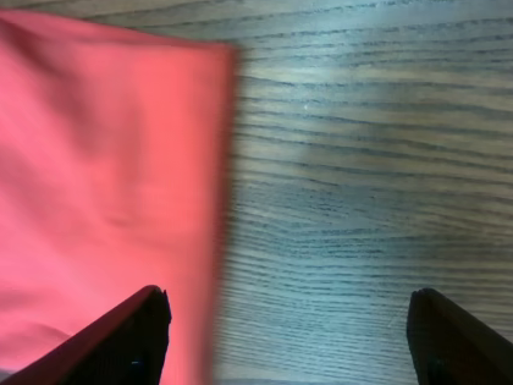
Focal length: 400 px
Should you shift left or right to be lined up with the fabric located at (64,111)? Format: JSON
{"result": "left"}
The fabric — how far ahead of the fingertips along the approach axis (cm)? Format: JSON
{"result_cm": 11.7}
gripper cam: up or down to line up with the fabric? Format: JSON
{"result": "up"}
